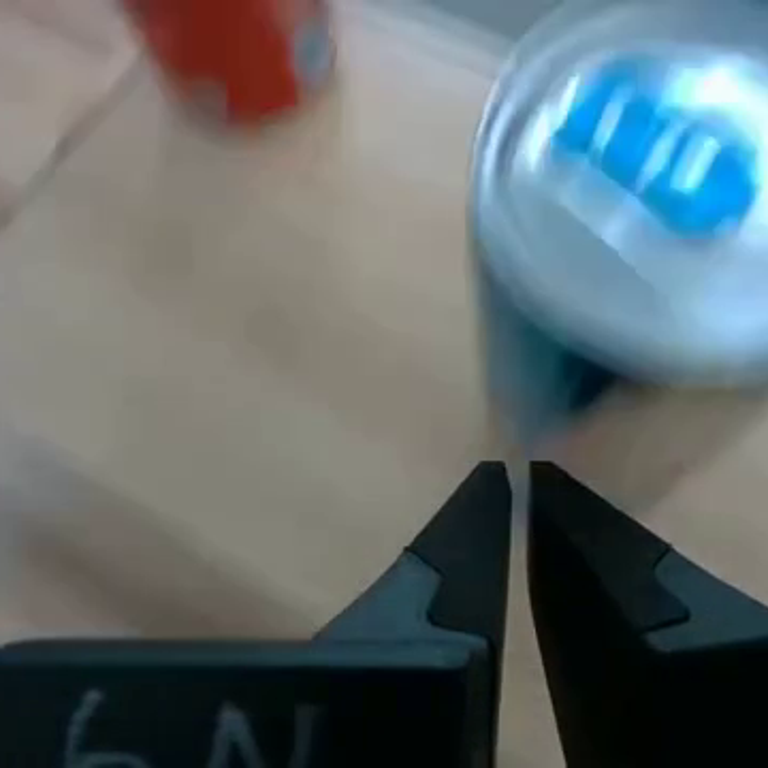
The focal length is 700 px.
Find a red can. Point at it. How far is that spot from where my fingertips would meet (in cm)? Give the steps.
Where the fingertips would meet: at (531, 500), depth ≈ 10.9 cm
Red can: at (240, 52), depth ≈ 21.3 cm
Forward = object depth - fingertip depth = 21.3 - 10.9 = 10.4 cm
Right of the fingertips ≈ -7.9 cm
Down from the fingertips ≈ -12.0 cm
Distance = sqrt(forward^2 + right^2 + down^2) = sqrt(10.4^2 + (-7.9)^2 + (-12.0)^2) = 17.7 cm
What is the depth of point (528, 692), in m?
0.188
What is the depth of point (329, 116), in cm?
25.5
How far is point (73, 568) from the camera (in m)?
0.248
